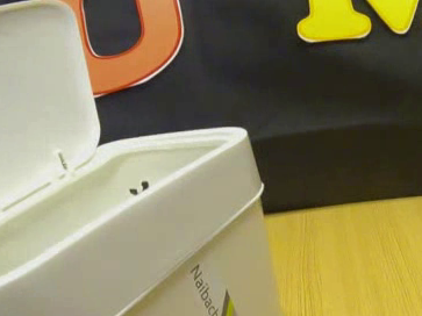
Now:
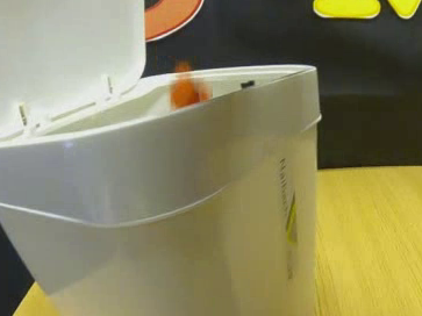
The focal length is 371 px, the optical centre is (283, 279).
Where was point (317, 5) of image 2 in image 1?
[302, 29]
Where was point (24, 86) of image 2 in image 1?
out of view
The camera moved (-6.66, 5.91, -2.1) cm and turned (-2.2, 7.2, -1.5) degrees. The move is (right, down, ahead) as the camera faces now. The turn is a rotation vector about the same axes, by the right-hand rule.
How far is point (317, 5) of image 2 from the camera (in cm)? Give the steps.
Match in image 1: (302, 29)
Lens distortion: too large to triangulate
Depth ≈ 43.2 cm
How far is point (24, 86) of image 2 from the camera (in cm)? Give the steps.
Match in image 1: out of view, so can't triangulate
Depth ≈ 18.5 cm
